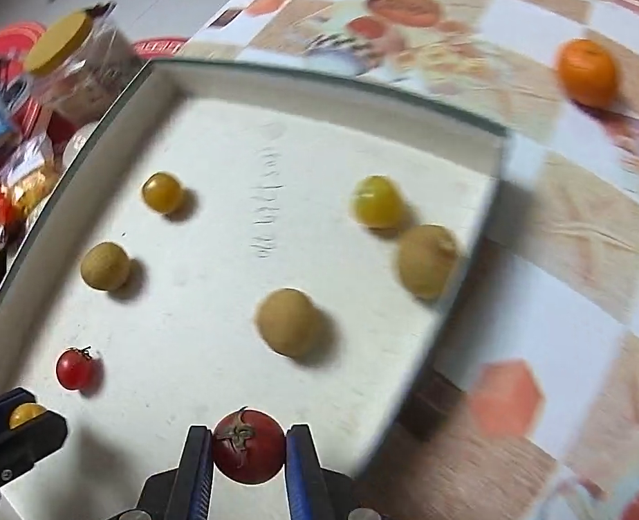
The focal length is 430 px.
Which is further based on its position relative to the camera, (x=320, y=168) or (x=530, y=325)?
(x=320, y=168)

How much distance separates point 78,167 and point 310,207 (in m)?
0.137

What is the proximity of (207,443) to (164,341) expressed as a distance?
0.323 feet

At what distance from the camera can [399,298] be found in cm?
17.2

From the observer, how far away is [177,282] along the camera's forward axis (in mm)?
198

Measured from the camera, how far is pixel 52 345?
204mm

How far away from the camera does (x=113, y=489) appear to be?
0.533ft

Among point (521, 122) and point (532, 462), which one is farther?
point (521, 122)

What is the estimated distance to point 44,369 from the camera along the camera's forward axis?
199mm

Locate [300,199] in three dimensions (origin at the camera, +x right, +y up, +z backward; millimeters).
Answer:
(-8, 28, -200)

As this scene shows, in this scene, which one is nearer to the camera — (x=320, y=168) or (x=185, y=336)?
(x=185, y=336)

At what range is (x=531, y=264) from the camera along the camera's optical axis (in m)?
0.169

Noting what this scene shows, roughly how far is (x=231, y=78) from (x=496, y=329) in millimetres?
183

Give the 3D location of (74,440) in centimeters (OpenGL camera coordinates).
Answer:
(-12.5, -9.1, -17.8)

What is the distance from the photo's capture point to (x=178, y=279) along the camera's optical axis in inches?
7.79

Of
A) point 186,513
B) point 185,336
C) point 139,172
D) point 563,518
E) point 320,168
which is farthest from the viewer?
point 139,172

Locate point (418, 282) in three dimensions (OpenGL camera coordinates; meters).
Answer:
(0.037, -0.007, -0.156)

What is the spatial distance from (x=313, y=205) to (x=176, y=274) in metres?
0.074

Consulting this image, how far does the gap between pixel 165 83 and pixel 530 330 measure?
0.806 ft

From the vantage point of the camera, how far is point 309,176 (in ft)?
0.671

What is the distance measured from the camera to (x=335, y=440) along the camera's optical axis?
15.5 centimetres

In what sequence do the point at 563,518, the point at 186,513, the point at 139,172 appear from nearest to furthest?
the point at 186,513 → the point at 563,518 → the point at 139,172

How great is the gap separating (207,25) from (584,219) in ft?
0.944
